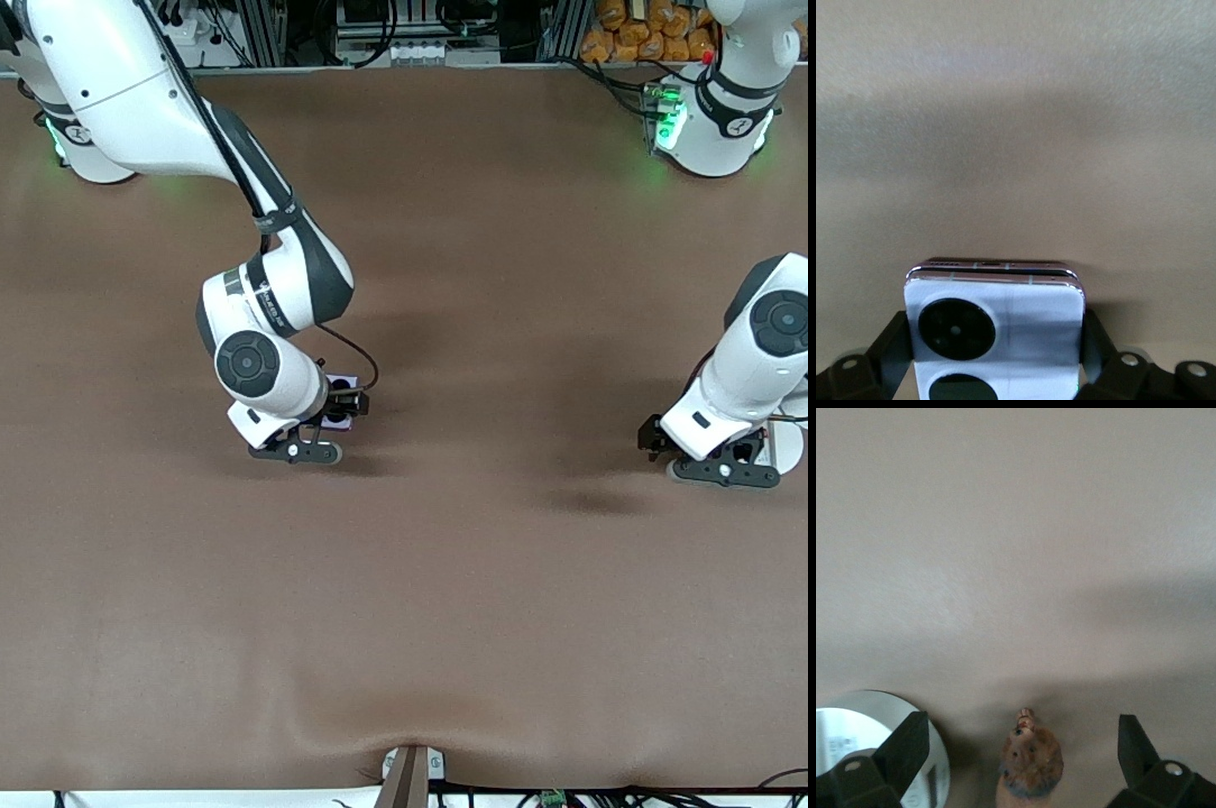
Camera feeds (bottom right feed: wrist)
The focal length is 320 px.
To aim the arm at the lion statue at (x=1030, y=765), jog it 4 millimetres right and 8 millimetres down.
